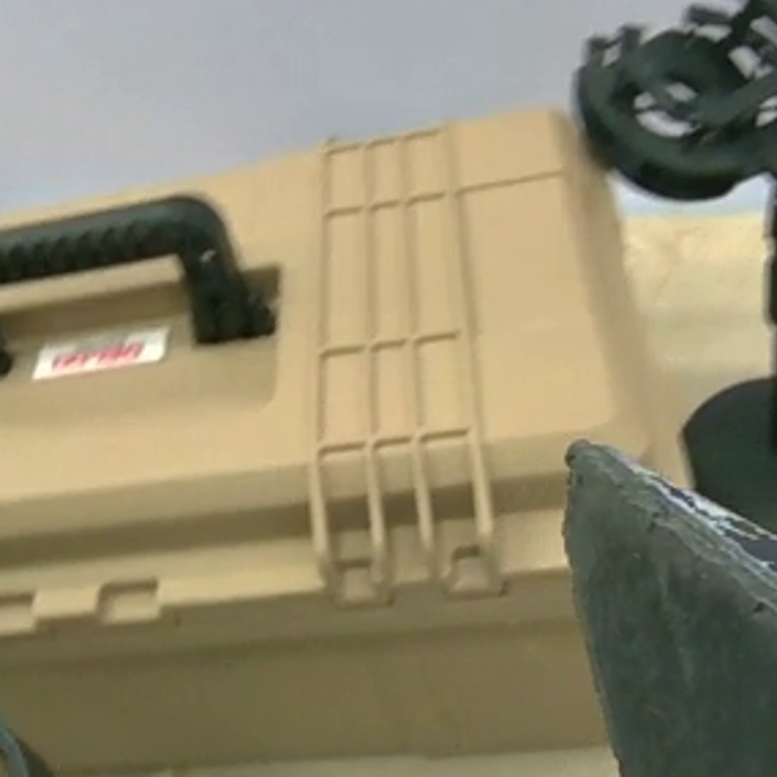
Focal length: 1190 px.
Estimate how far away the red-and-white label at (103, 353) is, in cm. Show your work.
Physical span: about 5.8 cm
Endpoints: (37, 363), (164, 344)
Apparent span = sqrt((164 - 37)^2 + (363 - 344)^2) = 128 px
Depth = focal length * physical span / apparent span = 1190 * 5.8 / 128 = 53.9 cm
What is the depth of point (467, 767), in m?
0.547
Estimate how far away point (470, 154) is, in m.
0.512
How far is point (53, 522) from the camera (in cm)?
43.7
